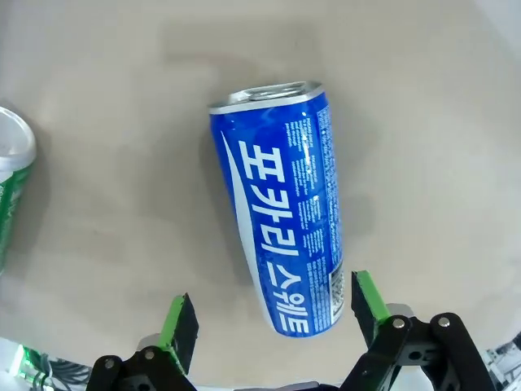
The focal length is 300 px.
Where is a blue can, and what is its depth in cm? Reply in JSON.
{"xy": [272, 129], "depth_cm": 10.5}
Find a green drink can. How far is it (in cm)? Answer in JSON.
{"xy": [17, 138], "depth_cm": 12.7}
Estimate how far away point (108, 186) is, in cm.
15.3
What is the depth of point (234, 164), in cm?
11.6
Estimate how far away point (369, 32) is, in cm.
13.9
